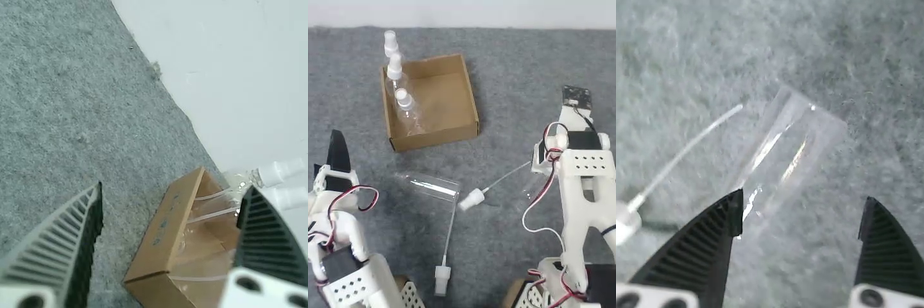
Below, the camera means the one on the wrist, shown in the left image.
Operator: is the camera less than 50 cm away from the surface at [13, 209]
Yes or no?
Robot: yes
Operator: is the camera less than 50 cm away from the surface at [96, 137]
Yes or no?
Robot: yes
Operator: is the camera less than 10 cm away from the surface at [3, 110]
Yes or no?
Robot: no
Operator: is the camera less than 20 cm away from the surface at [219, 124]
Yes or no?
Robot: no
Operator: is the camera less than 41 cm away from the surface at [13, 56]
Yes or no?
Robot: yes
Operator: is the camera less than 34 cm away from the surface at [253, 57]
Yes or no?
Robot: no
